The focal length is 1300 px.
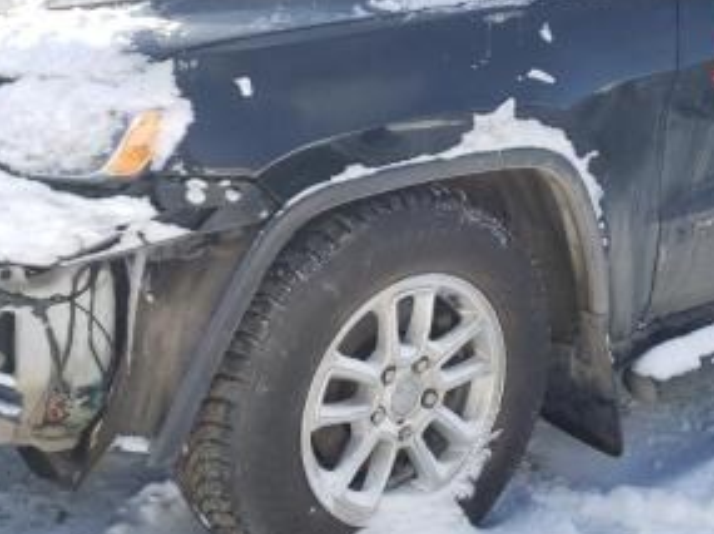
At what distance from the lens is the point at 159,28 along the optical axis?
2.32m

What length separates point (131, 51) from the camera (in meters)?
2.26

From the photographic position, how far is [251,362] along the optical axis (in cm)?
245

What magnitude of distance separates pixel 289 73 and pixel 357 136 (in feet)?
0.57

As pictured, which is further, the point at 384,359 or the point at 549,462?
the point at 549,462

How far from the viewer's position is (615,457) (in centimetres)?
321

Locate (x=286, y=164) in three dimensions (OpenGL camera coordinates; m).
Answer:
(-0.13, 0.18, -2.34)

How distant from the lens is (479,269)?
8.73ft

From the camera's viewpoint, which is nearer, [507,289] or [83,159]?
[83,159]

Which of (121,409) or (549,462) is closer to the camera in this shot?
(121,409)

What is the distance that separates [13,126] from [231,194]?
38 cm

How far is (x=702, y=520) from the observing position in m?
3.01

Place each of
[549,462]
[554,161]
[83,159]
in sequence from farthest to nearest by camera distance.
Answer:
[549,462]
[554,161]
[83,159]

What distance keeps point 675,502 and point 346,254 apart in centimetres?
112

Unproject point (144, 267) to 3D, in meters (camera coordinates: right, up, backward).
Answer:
(-0.37, 0.00, -2.31)

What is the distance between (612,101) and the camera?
2.69 meters

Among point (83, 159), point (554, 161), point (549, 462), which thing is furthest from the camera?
point (549, 462)

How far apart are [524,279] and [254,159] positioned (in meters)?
0.74

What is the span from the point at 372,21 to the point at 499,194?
567mm

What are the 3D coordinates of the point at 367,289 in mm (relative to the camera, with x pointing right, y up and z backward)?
(20, -43, -2521)

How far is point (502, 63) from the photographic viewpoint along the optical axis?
255 centimetres

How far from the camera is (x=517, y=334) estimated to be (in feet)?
9.18

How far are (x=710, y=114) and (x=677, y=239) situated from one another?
298mm
